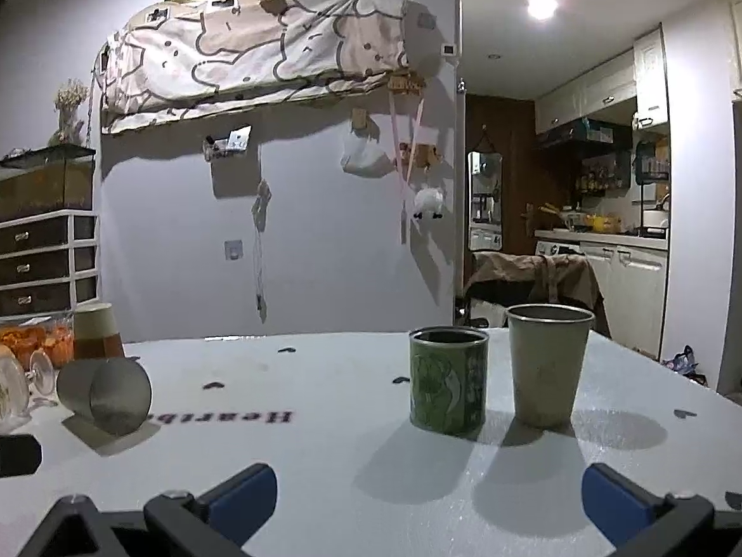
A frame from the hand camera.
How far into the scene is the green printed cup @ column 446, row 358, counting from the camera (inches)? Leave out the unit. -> 15.8
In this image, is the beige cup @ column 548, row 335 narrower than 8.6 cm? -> yes
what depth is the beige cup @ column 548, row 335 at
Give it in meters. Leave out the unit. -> 0.396
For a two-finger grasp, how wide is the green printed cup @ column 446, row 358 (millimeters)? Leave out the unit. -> 67
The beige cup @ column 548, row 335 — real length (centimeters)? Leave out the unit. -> 12.0
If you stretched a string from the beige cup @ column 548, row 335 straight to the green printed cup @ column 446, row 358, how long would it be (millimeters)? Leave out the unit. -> 90
